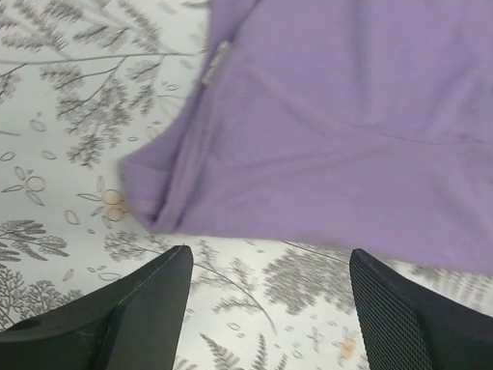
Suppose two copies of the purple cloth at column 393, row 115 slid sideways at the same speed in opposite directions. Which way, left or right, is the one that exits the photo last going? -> left
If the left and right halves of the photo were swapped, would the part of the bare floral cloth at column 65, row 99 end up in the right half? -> yes
